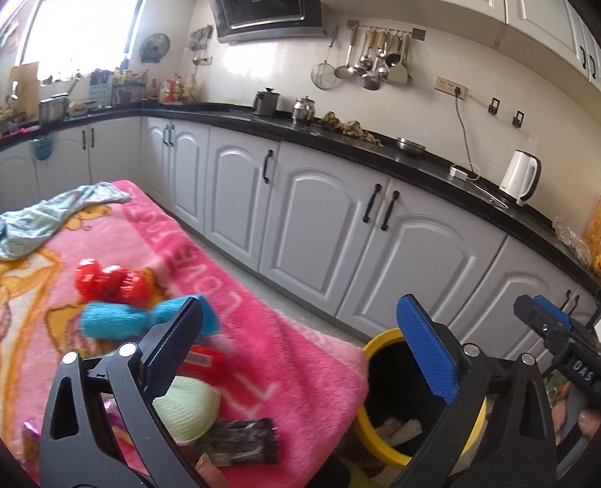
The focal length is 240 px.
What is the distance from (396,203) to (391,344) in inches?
16.34

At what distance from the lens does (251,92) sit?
1359 millimetres

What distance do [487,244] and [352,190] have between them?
44.9cm

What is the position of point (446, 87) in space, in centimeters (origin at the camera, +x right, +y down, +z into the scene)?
(70.9, -74.1, 79.9)

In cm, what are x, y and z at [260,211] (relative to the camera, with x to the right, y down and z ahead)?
(-16.0, -13.1, 94.0)

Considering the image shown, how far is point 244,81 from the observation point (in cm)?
135.0

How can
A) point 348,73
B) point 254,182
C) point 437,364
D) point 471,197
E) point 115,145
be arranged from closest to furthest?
1. point 437,364
2. point 471,197
3. point 254,182
4. point 348,73
5. point 115,145

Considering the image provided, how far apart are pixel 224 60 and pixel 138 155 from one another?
3.183ft

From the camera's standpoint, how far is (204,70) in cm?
148.9

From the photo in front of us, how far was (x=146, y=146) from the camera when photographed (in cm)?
128.3

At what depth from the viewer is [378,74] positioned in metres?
0.922

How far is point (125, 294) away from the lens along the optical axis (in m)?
0.215

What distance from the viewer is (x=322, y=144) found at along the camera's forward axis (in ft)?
2.247

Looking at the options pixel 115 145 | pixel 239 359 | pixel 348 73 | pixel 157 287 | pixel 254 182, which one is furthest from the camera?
pixel 115 145

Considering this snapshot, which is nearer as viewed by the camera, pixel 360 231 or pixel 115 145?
pixel 360 231

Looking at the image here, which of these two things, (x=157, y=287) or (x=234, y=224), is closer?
(x=157, y=287)

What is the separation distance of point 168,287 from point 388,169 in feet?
1.955

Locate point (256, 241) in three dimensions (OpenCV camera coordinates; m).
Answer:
(-0.191, -0.012, 1.018)

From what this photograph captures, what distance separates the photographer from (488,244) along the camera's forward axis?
52.4cm

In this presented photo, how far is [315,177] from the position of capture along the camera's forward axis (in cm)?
75.7

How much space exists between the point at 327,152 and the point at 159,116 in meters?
1.133

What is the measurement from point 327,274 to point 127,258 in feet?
2.248
